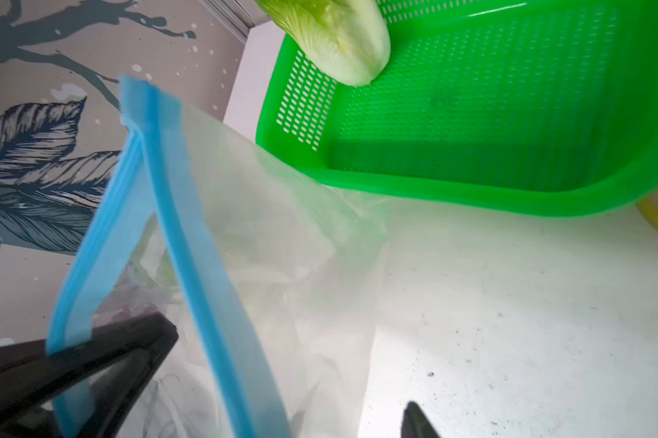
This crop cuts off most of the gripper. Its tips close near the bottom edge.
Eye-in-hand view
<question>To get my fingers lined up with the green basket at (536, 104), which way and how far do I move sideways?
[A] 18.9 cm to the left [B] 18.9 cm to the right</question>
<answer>B</answer>
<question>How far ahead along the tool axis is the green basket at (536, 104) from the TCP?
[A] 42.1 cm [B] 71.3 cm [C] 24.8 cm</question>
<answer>C</answer>
